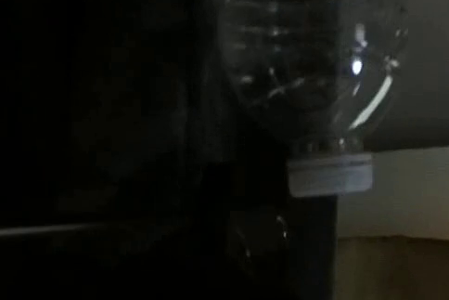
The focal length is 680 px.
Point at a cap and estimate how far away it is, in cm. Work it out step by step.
Pixel: (330, 175)
Opposite edges: (288, 179), (373, 172)
Span in pixels = √((373 − 288)² + (179 − 172)²) = 85 px
Real span ≈ 2.7 cm
Depth = focal length × real span / span in pixels = 680 × 2.7 / 85 = 21.6 cm
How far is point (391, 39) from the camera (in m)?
0.21
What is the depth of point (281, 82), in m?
0.21
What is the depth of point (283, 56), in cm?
20.8
